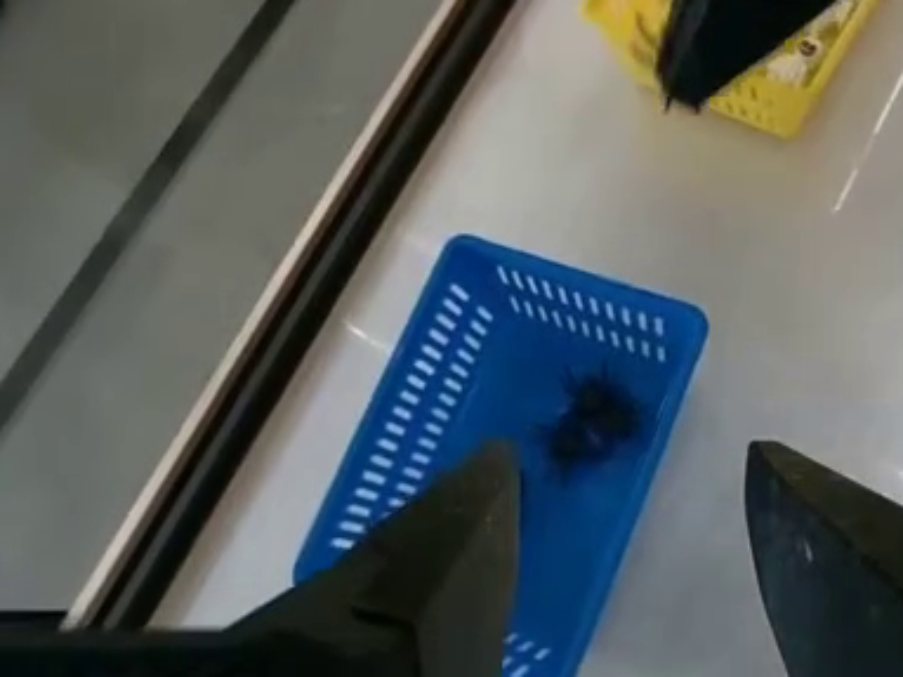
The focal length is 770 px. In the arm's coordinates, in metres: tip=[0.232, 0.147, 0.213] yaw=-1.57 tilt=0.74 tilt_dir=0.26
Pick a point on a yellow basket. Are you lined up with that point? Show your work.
Yellow basket: at (772, 97)
Spot straight below the gripper: (717, 574)
Error right in the image ≈ 0.039 m
Error up in the image ≈ 0.190 m
Image right, in the arm's axes = (cos(yaw), sin(yaw)) = (cos(-1.57), sin(-1.57)) = (0.001, -1.000)
Image up, in the arm's axes = (-sin(yaw), cos(yaw)) = (1.000, 0.001)
Move = error right * image right + error up * image up = 0.039 * (0.001, -1.000) + 0.190 * (1.000, 0.001) = (0.190, -0.039) m
New position = tip + move = (0.232, 0.147) + (0.190, -0.039) = (0.422, 0.108) m
Distance to move = sqrt(0.190^2 + (-0.039)^2) = 0.194 m
Lined up (within 0.02 m)? 0.194 >= 0.02, so no
